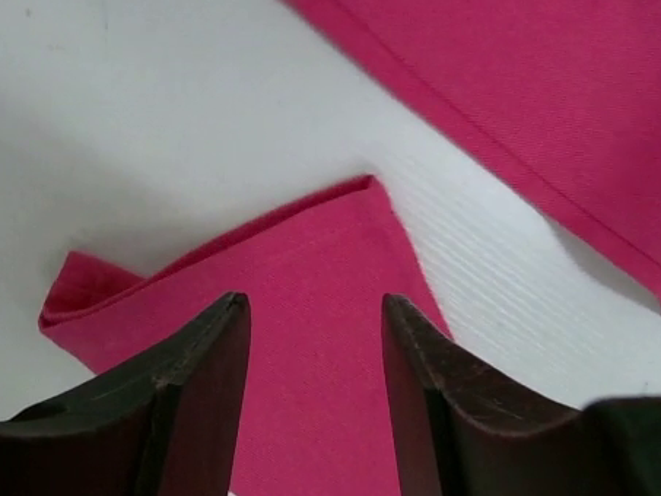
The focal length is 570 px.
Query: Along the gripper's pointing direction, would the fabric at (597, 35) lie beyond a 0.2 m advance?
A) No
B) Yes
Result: A) No
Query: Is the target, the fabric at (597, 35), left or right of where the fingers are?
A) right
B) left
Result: A) right
